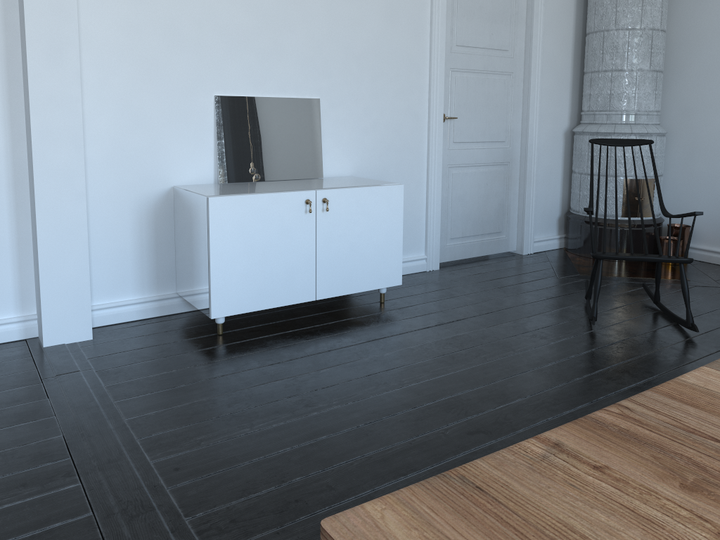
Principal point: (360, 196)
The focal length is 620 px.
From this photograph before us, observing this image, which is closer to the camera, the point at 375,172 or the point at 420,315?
the point at 420,315

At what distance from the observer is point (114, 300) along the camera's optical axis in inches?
132

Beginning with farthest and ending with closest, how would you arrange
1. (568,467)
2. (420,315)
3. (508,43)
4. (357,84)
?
1. (508,43)
2. (357,84)
3. (420,315)
4. (568,467)

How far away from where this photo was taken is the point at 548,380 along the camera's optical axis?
2686mm

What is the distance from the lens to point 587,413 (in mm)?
2390

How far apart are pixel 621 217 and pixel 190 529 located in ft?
13.7

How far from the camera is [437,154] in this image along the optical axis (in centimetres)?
450

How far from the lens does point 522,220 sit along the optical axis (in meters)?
5.14

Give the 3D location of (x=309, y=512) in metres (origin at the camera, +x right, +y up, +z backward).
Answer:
(-0.14, -0.91, -1.78)

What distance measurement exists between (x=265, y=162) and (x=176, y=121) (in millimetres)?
570

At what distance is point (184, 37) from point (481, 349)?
2.29 meters

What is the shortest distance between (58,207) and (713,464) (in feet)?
9.56

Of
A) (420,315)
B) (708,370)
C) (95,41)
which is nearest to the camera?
(708,370)

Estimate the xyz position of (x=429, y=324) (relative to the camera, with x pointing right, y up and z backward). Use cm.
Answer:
(38, -70, -340)

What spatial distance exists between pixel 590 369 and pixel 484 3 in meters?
2.94

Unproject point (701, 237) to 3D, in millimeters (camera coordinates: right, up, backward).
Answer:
(2751, -331, -4989)

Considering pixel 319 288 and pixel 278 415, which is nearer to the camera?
pixel 278 415

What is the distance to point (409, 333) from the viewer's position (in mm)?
3255

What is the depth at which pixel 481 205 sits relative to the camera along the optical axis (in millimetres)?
4925

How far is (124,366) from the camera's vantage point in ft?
9.15

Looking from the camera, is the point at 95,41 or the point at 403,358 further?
the point at 95,41

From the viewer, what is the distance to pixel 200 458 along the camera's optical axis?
6.71ft

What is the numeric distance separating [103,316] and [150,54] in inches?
56.2
